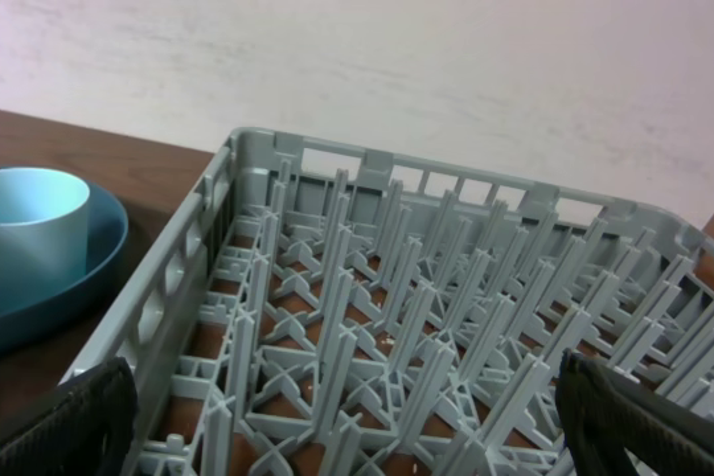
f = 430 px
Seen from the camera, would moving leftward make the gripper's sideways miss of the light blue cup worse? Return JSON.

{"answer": "no"}

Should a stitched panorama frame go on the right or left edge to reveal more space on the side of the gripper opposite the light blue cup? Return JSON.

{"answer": "right"}

